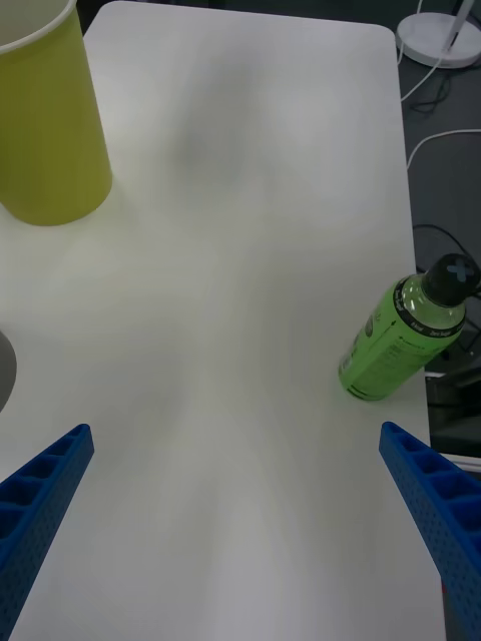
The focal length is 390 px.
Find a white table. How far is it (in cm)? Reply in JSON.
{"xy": [251, 199], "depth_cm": 56.6}
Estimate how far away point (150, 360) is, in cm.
44.8
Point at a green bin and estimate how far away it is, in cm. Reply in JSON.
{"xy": [50, 120], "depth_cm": 41.0}
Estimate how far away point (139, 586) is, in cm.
34.7
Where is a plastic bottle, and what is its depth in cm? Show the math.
Pixel: (400, 336)
Edges: (384, 296), (435, 356)
Span in pixels = sqrt((435 - 384)^2 + (356 - 296)^2) = 79 px
True span ≈ 6.2 cm
Depth = focal length * true span / span in pixels = 390 * 6.2 / 79 = 30.6 cm
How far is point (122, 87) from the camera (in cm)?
68.2
